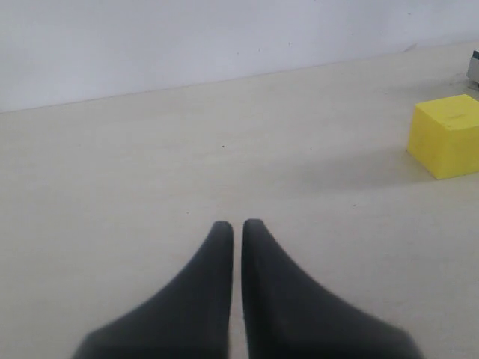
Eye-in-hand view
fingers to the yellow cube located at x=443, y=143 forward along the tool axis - 25 cm
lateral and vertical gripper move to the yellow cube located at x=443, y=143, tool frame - 20 cm right and 4 cm down
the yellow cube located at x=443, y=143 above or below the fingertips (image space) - above
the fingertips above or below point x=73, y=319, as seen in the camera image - above
